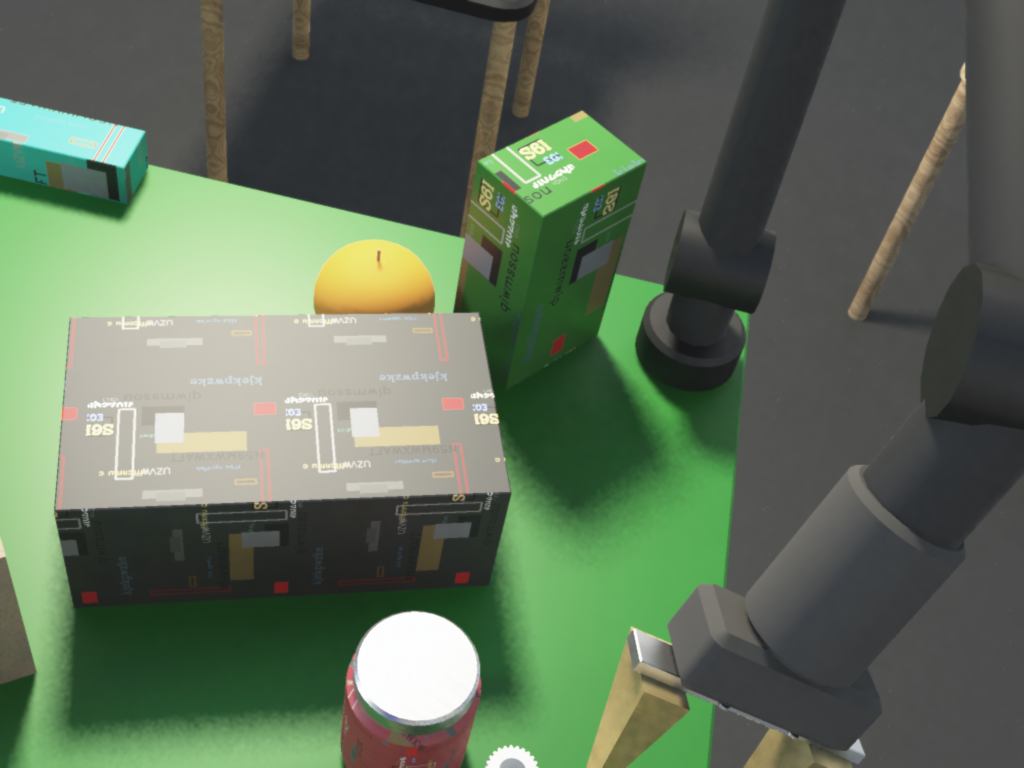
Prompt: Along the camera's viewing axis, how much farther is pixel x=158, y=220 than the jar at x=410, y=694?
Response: 31.7cm

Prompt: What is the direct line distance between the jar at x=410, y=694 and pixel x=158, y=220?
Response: 46.9cm

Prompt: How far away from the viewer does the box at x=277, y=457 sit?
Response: 73.4cm

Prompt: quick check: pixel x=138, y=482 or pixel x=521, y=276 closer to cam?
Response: pixel x=138, y=482

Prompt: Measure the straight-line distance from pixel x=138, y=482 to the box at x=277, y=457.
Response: 7.5cm

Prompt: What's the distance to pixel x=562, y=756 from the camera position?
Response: 75.3cm

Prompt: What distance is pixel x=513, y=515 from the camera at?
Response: 85.4cm

